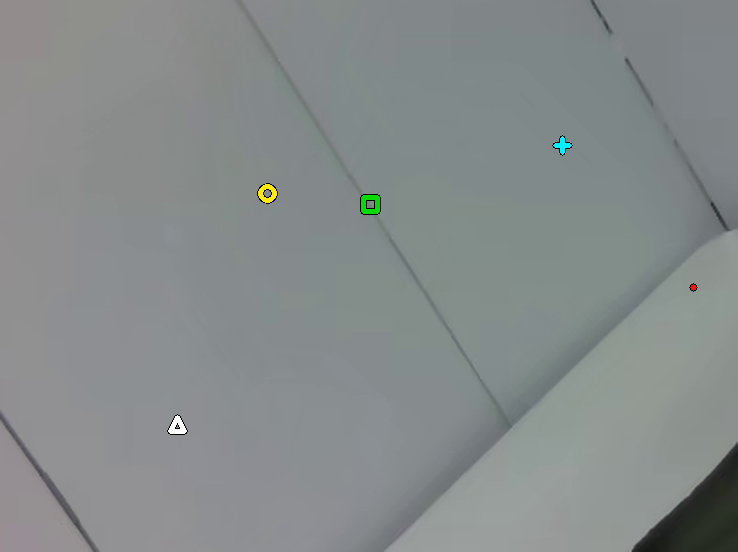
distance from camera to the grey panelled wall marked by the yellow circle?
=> 970 mm
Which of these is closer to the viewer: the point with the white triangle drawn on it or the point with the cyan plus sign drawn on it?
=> the point with the white triangle drawn on it
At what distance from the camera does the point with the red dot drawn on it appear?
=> 1097 mm
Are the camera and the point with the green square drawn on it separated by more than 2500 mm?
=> no
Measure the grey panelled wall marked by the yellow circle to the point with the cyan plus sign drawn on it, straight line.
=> 351 mm
